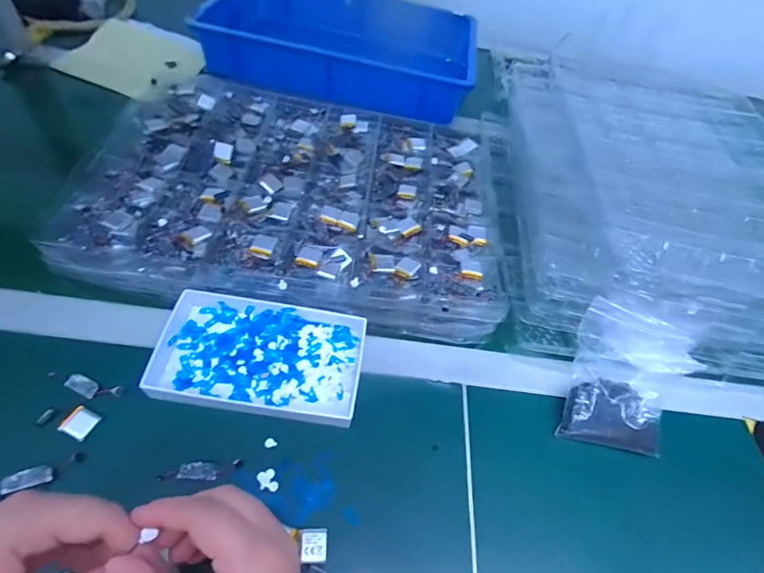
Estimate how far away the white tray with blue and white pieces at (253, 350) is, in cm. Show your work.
Opposite edges: (156, 341), (359, 372)
True size ≈ 18.8 cm
Size in the image = √((359 - 156)² + (372 - 341)²) = 205 px
Focal length ≈ 420 px
Depth = focal length · true size / size in the image = 420 · 18.8 / 205 = 38.5 cm
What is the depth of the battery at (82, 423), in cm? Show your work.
Opposite edges: (90, 410), (68, 436)
True size ≈ 2.7 cm
Size in the image = √((90 - 68)² + (436 - 410)²) = 34 px
Depth = focal length · true size / size in the image = 420 · 2.7 / 34 = 33.4 cm
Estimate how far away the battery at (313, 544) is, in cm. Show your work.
Opposite edges: (313, 528), (313, 564)
True size ≈ 2.6 cm
Size in the image = 564 - 528 = 36 px
Depth = focal length · true size / size in the image = 420 · 2.6 / 36 = 30.3 cm
